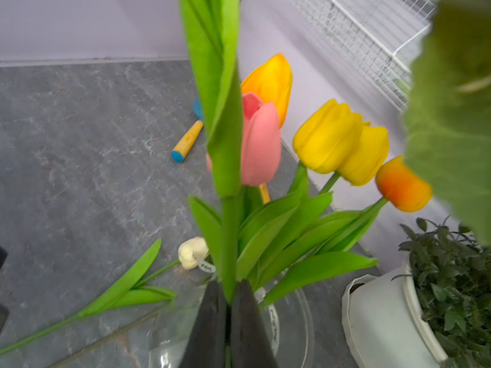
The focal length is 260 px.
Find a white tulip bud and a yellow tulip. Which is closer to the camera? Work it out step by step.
White tulip bud: at (192, 250), depth: about 35.9 cm
Yellow tulip: at (327, 138), depth: about 16.3 cm
Depths: 16.3 < 35.9
Answer: yellow tulip
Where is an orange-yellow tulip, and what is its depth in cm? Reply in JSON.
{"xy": [402, 188], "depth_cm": 17.8}
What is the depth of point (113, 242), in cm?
35.8
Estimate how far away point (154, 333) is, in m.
0.315
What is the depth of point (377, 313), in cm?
37.8
